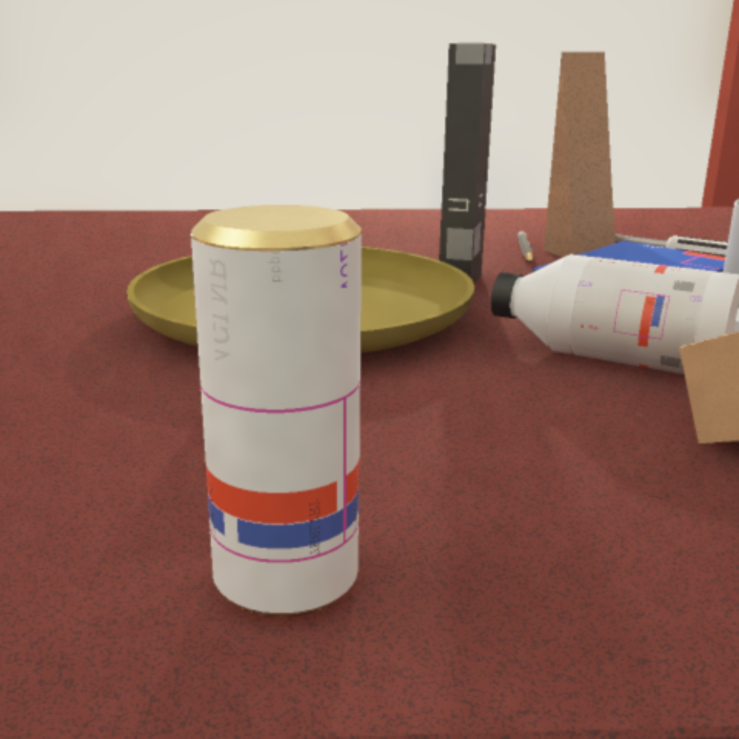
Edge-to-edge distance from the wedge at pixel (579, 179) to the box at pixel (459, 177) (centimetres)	11.5
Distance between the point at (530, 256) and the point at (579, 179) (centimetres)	9.0
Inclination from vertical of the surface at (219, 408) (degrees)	0
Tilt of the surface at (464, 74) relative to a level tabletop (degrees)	90
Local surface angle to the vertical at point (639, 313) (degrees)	18
